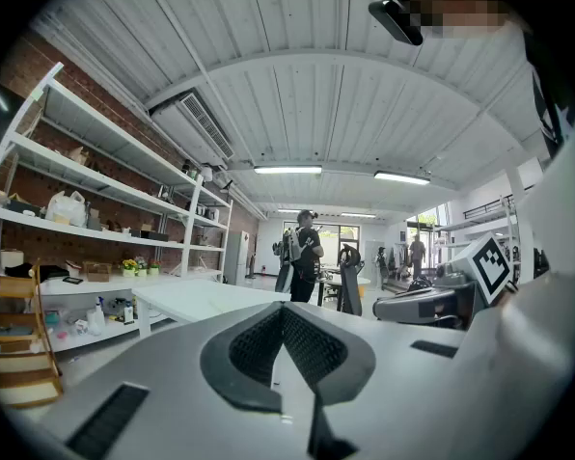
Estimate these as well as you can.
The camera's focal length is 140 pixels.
How much more depth does the person @ <303, 253> have than the white table @ <197, 297>?
[1] 0.53 metres
[2] 1.12 metres
[3] 0.25 metres
-> 2
Distance from camera to the point at <261, 239>: does it exceed 2.6 metres?
[1] Yes
[2] No
-> 1
Work out which of the point at <154, 290> and the point at <384, 307> is closer to the camera.
[1] the point at <384, 307>
[2] the point at <154, 290>
-> 1
does the point at <363, 180> sit further than 7 metres away from the lens
[1] Yes
[2] No
-> 2
